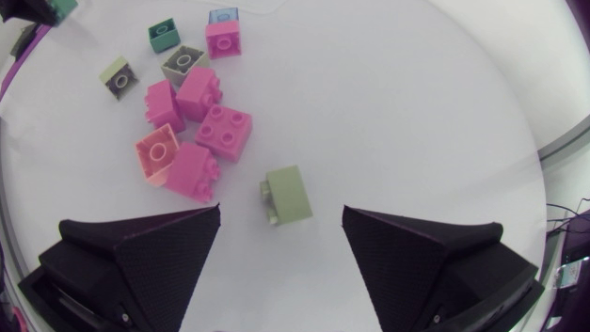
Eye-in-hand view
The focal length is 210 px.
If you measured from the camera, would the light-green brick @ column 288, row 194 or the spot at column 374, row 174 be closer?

light-green brick @ column 288, row 194

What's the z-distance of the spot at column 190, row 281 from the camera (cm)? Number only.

6.9

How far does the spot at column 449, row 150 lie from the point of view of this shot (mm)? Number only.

186

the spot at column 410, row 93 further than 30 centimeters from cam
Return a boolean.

false

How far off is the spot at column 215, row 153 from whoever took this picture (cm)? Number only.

14.5

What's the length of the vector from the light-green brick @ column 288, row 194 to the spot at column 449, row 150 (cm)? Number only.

18.5

